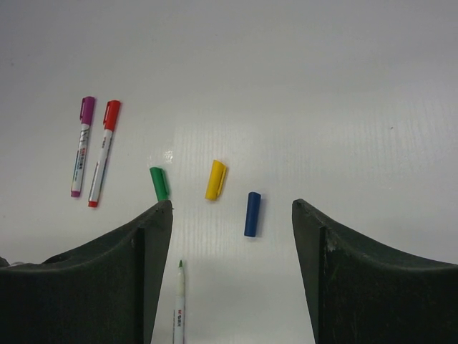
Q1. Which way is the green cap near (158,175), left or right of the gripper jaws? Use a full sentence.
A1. In the photo, the green cap near (158,175) is found to the left of the gripper.

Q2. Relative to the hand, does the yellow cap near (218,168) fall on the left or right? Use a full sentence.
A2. In the photo, the yellow cap near (218,168) is found to the left of the gripper.

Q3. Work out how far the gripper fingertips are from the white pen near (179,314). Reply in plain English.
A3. Straight-line range from the fingertips to the white pen near (179,314): 0.181 m.

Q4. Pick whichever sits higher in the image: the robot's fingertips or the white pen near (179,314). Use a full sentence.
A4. The robot's fingertips are higher in the image.

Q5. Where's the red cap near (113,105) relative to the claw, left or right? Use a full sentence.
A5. From the hand's current position, the red cap near (113,105) is to the left.

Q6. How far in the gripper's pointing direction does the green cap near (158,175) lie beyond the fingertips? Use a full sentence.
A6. Looking down the gripper's axis, the fingertips are behind the green cap near (158,175) by 0.117 m.

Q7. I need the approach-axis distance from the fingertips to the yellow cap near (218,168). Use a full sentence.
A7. Only counting the approach direction, the yellow cap near (218,168) is forward of the fingertip plane by 0.106 m.

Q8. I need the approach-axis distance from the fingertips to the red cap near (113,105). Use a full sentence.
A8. The gripper's remaining advance to be level with the red cap near (113,105) is 0.219 m.

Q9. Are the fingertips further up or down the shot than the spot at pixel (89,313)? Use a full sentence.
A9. In the shot, the fingertips appear further up.

